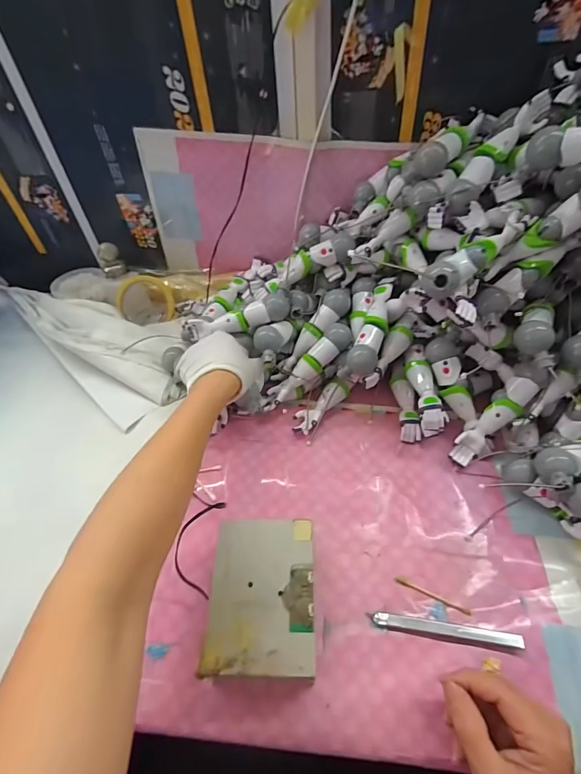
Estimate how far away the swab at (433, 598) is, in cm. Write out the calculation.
Edge pixels: (395, 578), (471, 614)
Physical size ≈ 8.3 cm
Size in the image = sqrt((471 - 395)^2 + (614 - 578)^2) = 84 px
Focal length ≈ 380 px
Distance from the camera = focal length * physical size / size in the image = 380 * 8.3 / 84 = 37.5 cm
